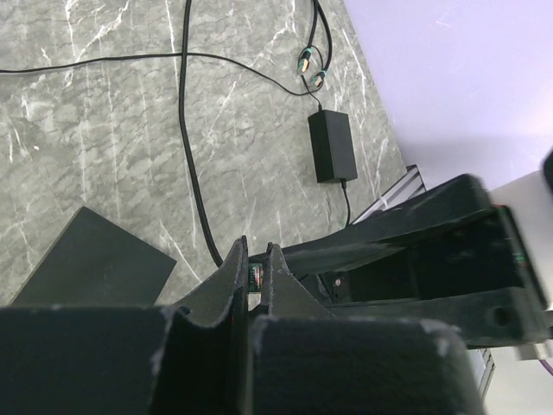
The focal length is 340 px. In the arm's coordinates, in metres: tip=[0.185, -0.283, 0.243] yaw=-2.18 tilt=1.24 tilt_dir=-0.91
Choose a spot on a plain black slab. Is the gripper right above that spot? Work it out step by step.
Plain black slab: pixel (97, 264)
Going straight down, the gripper lands at: (117, 269)
Offset right in the image ≈ -0.017 m
Offset up in the image ≈ 0.004 m
Image right, in the arm's axes = (cos(yaw), sin(yaw)) = (cos(-2.18), sin(-2.18)) = (-0.572, -0.820)
Image up, in the arm's axes = (-sin(yaw), cos(yaw)) = (0.820, -0.572)
Move = offset right × image right + offset up × image up = -0.017 × (-0.572, -0.820) + 0.004 × (0.820, -0.572) = (0.013, 0.012) m
New position = tip + move = (0.185, -0.283) + (0.013, 0.012) = (0.198, -0.271) m
Length of the move = √(0.013² + 0.012²) = 0.018 m
Lined up (within 0.02 m)? 0.018 < 0.02, so yes
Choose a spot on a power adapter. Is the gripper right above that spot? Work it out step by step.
Power adapter: pixel (329, 125)
Going straight down, the gripper lands at: (117, 269)
Offset right in the image ≈ 0.263 m
Offset up in the image ≈ 0.225 m
Image right, in the arm's axes = (cos(yaw), sin(yaw)) = (cos(-2.18), sin(-2.18)) = (-0.572, -0.820)
Image up, in the arm's axes = (-sin(yaw), cos(yaw)) = (0.820, -0.572)
Move = offset right × image right + offset up × image up = 0.263 × (-0.572, -0.820) + 0.225 × (0.820, -0.572) = (0.034, -0.344) m
New position = tip + move = (0.185, -0.283) + (0.034, -0.344) = (0.219, -0.627) m
Length of the move = √(0.034² + (-0.344)²) = 0.346 m
Lined up (within 0.02 m)? 0.346 ≥ 0.02, so no
